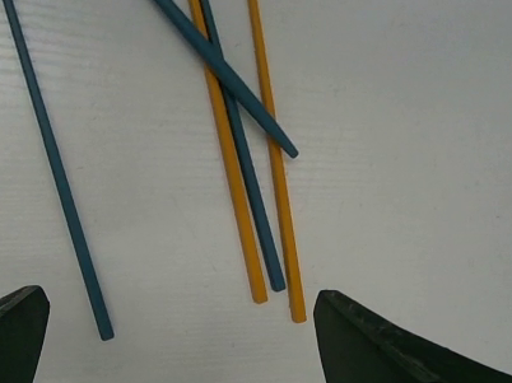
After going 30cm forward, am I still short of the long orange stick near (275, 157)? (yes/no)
no
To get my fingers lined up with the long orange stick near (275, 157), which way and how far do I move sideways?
right by 4.6cm
